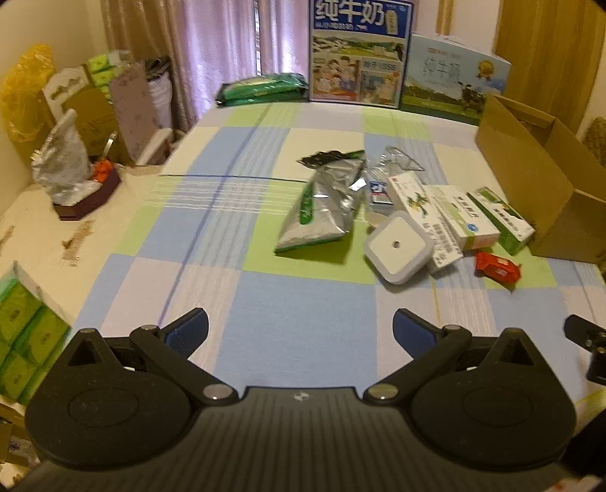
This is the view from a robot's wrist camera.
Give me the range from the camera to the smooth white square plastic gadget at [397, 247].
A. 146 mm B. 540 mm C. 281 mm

C.

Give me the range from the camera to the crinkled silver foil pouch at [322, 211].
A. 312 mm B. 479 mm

A.

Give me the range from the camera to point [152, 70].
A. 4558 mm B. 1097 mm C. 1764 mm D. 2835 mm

B.

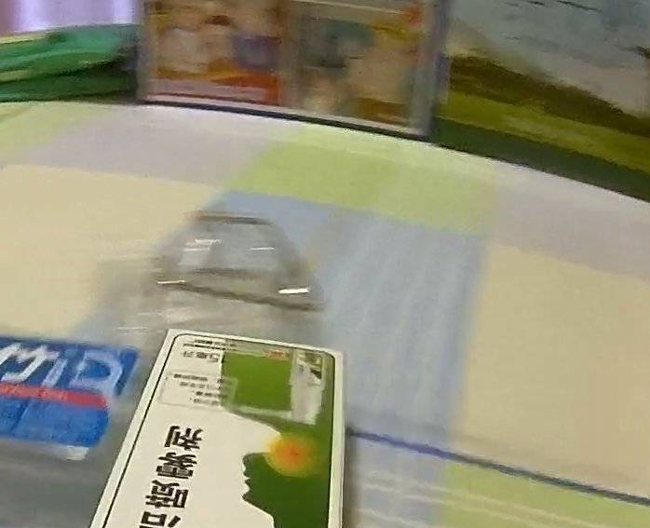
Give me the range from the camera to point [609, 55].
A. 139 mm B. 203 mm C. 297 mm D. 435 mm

D.

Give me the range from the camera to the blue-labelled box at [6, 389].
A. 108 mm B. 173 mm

B.

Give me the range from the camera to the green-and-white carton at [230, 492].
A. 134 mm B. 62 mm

A.

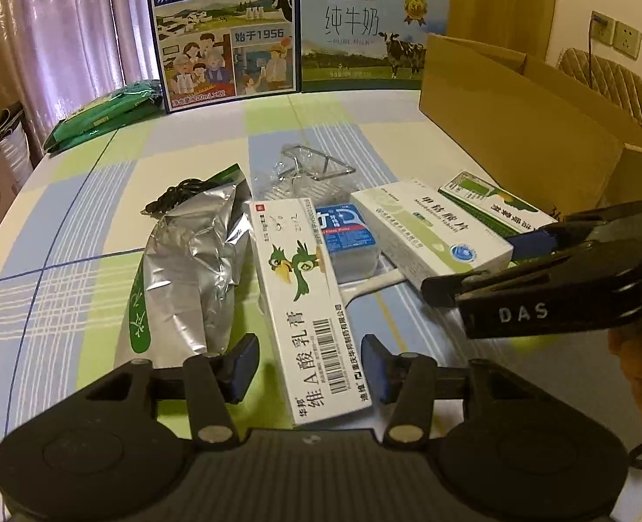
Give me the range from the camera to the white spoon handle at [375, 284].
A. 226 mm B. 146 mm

A.

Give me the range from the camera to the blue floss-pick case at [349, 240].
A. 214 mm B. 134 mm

A.

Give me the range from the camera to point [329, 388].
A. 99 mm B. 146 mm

B.

